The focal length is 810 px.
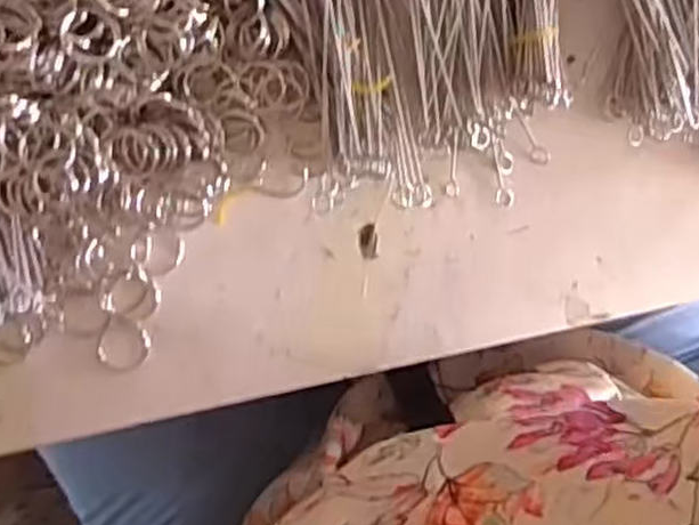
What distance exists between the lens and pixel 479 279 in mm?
423

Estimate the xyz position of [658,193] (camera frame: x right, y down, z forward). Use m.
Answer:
(0.168, -0.037, 0.424)

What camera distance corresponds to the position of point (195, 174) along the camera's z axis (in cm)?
40.3

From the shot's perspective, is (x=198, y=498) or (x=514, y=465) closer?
(x=514, y=465)

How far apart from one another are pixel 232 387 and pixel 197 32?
0.586ft

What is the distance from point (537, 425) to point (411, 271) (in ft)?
0.43

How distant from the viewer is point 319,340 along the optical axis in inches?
16.69

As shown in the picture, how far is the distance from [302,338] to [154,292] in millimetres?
78

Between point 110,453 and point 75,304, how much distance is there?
0.353 ft

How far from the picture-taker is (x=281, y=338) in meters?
0.42

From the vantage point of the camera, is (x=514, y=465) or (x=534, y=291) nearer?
(x=514, y=465)

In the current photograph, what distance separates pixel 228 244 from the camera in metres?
0.42

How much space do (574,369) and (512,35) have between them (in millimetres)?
179

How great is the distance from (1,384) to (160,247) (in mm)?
101

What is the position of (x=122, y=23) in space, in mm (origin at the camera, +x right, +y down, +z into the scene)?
(-105, -112, 381)

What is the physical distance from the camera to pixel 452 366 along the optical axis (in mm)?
481

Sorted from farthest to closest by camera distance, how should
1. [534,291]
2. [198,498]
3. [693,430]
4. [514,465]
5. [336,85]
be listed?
[198,498], [534,291], [336,85], [514,465], [693,430]

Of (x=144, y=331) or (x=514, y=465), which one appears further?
(x=144, y=331)

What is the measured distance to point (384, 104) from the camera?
1.287ft

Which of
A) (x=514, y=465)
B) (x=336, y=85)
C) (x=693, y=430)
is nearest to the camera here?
(x=693, y=430)

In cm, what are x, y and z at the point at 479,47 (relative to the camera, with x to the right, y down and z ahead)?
(6.5, -10.7, 39.0)

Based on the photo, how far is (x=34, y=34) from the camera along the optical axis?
376mm

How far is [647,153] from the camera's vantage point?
0.42 meters
